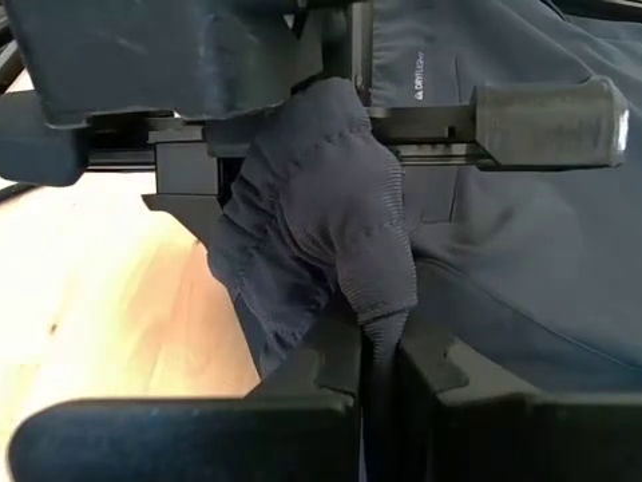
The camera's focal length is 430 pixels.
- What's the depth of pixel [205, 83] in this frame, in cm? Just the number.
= 7.5
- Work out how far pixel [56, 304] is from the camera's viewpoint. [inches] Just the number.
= 7.8
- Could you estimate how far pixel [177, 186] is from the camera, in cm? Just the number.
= 13.3
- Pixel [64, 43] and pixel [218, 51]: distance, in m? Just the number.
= 0.033
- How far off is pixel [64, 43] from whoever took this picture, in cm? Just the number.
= 8.1
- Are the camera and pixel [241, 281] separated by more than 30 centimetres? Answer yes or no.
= No.
